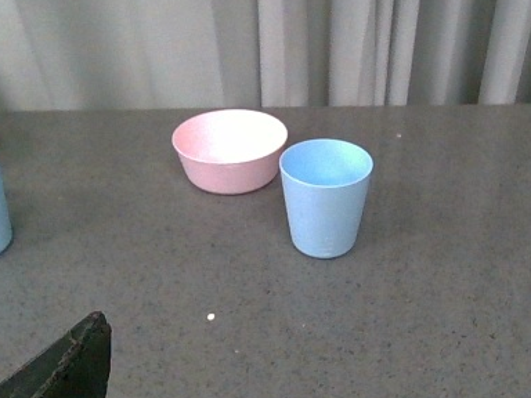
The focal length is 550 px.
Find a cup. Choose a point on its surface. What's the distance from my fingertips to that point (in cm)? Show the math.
Where the fingertips would meet: at (334, 325), depth ≈ 10.0 cm
Cup: at (325, 173), depth ≈ 49.8 cm
Ahead = object depth - fingertip depth = 49.8 - 10.0 = 39.8 cm
Right of the fingertips ≈ 2.4 cm
Down from the fingertips ≈ -4.8 cm
Straight-line distance = √(ahead² + right² + down²) = √(39.8² + 2.4² + (-4.8)²) = 40.2 cm
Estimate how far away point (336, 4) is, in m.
0.674
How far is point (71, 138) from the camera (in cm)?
67.4
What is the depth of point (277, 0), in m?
0.656
